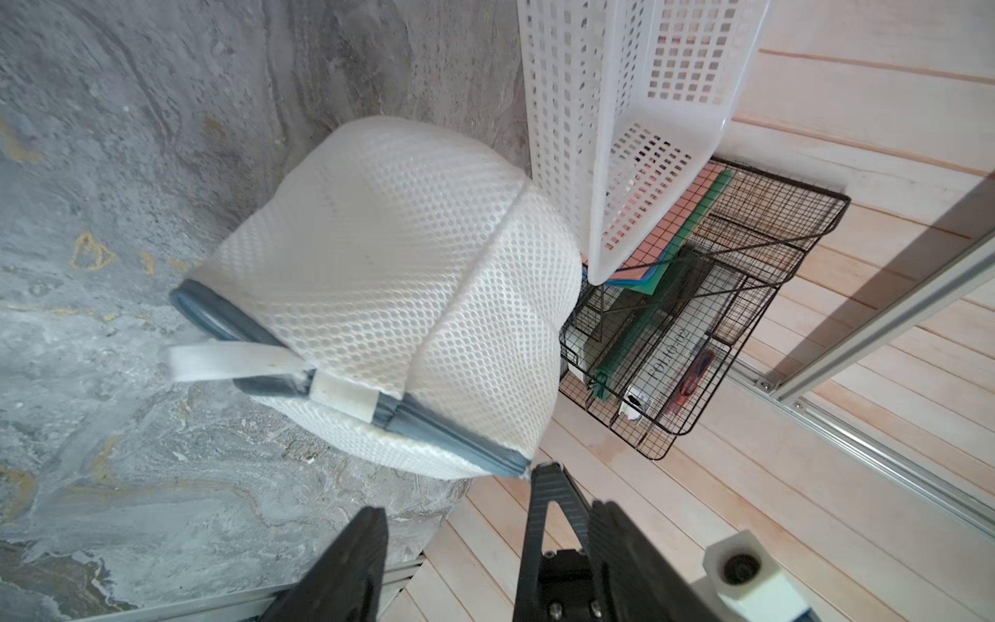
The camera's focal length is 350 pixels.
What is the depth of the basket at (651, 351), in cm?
58.2
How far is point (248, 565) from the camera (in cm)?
33.5
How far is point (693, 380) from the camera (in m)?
0.550
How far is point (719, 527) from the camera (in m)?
0.670
